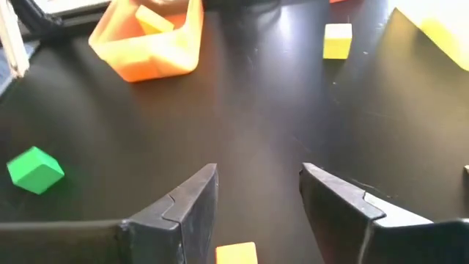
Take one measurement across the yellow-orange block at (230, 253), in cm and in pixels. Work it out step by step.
Physical span ≈ 3.0 cm
Edge pixels: (215, 253), (256, 253)
Span in pixels = 256 − 215 = 41 px
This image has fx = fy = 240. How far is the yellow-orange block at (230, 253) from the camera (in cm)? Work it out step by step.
Distance from the camera = focal length × physical span ÷ span in pixels = 240 × 3.0 ÷ 41 = 17.6 cm
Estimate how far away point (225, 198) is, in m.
0.218
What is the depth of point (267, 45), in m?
0.342
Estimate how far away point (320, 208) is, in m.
0.085
